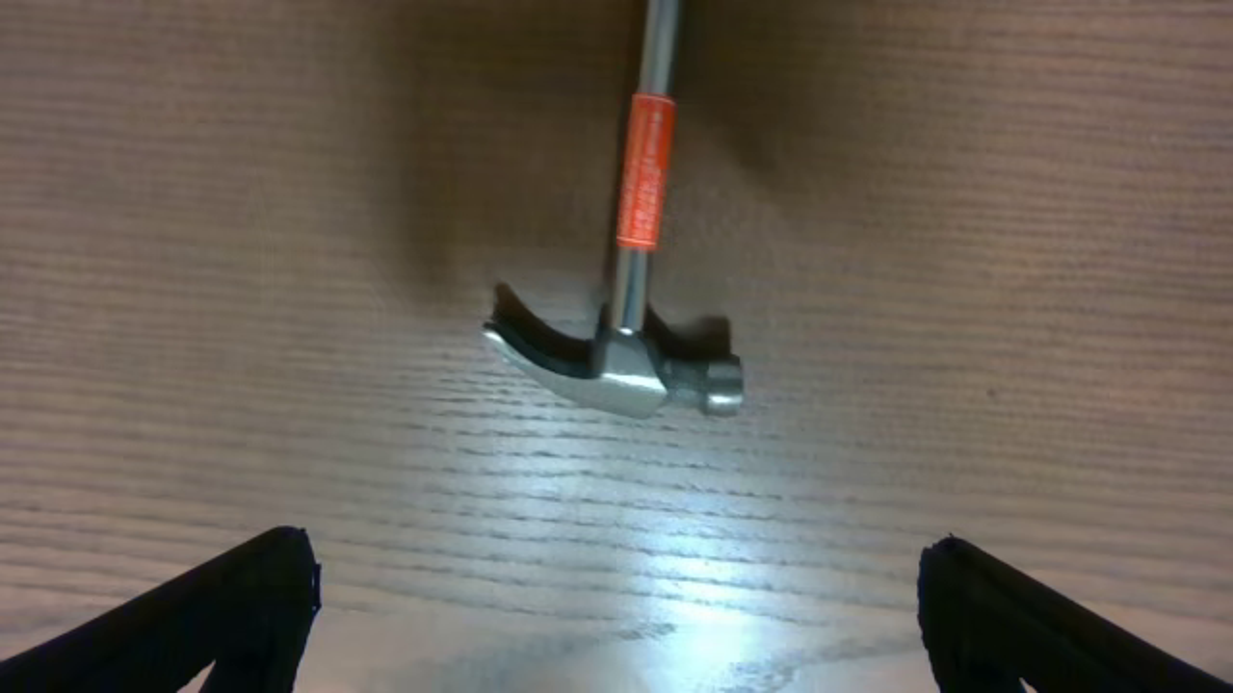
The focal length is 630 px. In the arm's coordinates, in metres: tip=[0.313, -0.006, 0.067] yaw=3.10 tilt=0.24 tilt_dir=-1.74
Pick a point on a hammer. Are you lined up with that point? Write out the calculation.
Hammer: at (609, 372)
Where the gripper would land: (608, 422)
Gap right in the picture ≈ 0.000 m
Gap up in the picture ≈ 0.014 m
Picture right, in the arm's axes = (cos(yaw), sin(yaw)) = (cos(3.10), sin(3.10)) = (-0.999, 0.042)
Picture up, in the arm's axes = (-sin(yaw), cos(yaw)) = (-0.042, -0.999)
Move = gap right · picture right + gap up · picture up = 0.000 · (-0.999, 0.042) + 0.014 · (-0.042, -0.999) = (-0.001, -0.014) m
New position = tip + move = (0.313, -0.006) + (-0.001, -0.014) = (0.312, -0.020) m
Distance to move = √((-0.001)² + (-0.014)²) = 0.014 m
Lined up (within 0.02 m)? 0.014 < 0.02, so yes
